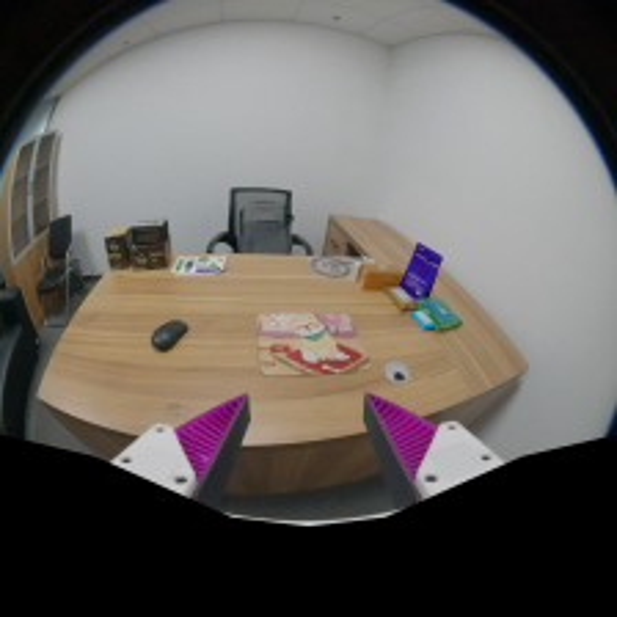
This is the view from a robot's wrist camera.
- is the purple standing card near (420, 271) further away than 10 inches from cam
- Yes.
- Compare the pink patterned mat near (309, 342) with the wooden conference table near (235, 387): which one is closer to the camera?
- The wooden conference table.
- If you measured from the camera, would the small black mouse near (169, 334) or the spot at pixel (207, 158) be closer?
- The small black mouse near (169, 334).
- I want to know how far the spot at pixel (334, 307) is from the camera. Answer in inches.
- 28.7 inches.
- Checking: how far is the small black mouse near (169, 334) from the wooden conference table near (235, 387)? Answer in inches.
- 8.0 inches.
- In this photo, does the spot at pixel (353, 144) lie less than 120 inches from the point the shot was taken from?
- Yes.
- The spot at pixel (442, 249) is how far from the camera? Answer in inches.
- 47.7 inches.
